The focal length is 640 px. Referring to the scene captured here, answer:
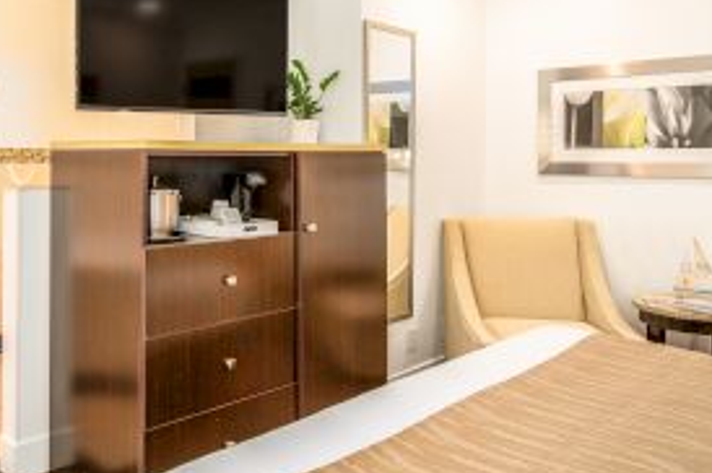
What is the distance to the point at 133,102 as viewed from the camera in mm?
2554

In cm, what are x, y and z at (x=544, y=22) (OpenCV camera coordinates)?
(113, -137, 424)

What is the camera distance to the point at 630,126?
4.06 meters

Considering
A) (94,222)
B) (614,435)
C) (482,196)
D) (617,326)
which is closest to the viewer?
(614,435)

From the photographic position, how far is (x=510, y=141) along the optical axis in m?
4.43

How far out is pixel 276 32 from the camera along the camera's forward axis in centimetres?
305

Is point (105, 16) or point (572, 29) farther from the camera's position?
point (572, 29)

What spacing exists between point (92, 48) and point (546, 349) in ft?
6.60

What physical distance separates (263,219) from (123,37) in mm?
982

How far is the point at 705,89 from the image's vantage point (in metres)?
3.83

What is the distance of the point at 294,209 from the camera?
8.89 ft

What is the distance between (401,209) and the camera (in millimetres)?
3786

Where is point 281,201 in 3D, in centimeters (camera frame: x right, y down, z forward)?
(-34, -16, 274)

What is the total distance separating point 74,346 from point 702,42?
11.8 feet

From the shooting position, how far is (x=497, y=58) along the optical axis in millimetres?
4422

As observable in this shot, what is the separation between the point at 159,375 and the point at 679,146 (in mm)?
3134

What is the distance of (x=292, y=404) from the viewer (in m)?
2.76

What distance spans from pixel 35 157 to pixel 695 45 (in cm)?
417

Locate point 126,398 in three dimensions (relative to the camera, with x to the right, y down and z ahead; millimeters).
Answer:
(-835, 577, 2237)

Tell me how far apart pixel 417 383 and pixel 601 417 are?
1.48 ft

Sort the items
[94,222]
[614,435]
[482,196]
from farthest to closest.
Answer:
[482,196] → [94,222] → [614,435]

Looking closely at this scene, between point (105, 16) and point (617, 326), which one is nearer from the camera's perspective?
point (105, 16)

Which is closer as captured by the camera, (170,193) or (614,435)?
(614,435)
